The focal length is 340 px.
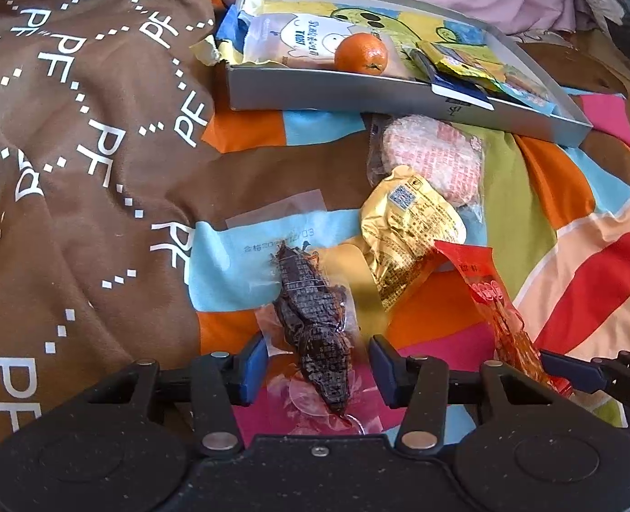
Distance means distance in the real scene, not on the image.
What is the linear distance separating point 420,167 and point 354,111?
71 millimetres

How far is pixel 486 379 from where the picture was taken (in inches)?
3.31

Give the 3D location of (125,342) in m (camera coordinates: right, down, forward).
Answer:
(-0.074, 0.033, 0.116)

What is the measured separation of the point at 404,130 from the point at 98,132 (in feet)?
0.630

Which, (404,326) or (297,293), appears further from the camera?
(404,326)

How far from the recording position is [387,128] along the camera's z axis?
0.217m

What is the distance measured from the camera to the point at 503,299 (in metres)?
0.161

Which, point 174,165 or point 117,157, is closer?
point 117,157

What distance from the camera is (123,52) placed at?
151 millimetres

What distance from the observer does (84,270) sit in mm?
121

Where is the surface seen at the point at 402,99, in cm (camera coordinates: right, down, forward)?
(6.2, -11.2, 22.1)

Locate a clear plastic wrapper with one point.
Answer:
(317, 334)

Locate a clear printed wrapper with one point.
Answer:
[435,157]

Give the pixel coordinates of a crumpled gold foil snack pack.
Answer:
(407,232)

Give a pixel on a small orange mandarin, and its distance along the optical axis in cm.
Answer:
[361, 53], 19.1 cm

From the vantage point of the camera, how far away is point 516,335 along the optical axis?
0.151 meters

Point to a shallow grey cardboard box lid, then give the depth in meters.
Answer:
(362, 96), 0.218 meters

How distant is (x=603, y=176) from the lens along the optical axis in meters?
0.261

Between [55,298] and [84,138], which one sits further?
[84,138]

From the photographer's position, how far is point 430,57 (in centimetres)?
22.3

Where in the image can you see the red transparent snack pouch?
[498, 307]

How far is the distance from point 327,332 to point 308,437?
0.083m

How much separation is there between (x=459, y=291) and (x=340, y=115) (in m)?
0.153
